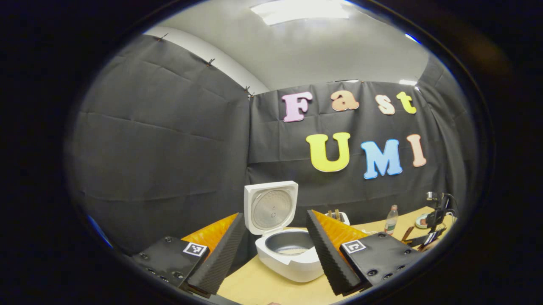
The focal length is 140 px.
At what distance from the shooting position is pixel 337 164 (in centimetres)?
92.8

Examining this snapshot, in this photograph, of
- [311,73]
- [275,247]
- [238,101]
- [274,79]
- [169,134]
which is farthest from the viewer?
[274,79]

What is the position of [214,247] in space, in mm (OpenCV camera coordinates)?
(-43, 77, 71)

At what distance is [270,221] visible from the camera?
1.770 ft

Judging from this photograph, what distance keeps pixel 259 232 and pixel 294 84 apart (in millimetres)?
3393

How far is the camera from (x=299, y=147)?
3.524ft

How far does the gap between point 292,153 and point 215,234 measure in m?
1.02

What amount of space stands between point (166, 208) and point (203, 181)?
32.9 centimetres

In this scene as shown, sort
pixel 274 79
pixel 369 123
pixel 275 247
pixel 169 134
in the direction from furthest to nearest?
pixel 274 79 → pixel 369 123 → pixel 169 134 → pixel 275 247

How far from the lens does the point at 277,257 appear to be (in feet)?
1.10

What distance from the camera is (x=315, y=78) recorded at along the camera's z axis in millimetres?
2485

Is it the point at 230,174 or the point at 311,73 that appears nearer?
the point at 230,174

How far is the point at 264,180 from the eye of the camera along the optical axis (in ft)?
3.64

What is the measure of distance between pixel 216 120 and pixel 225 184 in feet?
1.84

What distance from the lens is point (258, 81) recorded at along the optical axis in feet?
9.22

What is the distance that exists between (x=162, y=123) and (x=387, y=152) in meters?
1.51

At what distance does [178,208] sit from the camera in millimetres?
570

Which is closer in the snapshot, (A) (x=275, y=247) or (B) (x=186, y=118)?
(A) (x=275, y=247)

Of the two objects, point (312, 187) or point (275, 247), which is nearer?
point (275, 247)

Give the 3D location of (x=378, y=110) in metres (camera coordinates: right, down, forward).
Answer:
(0.918, -0.437, 0.851)

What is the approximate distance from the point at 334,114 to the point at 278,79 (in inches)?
94.90

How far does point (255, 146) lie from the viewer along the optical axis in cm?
122.7

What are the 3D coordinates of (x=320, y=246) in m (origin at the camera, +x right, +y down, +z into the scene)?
(0.039, 0.085, 0.081)
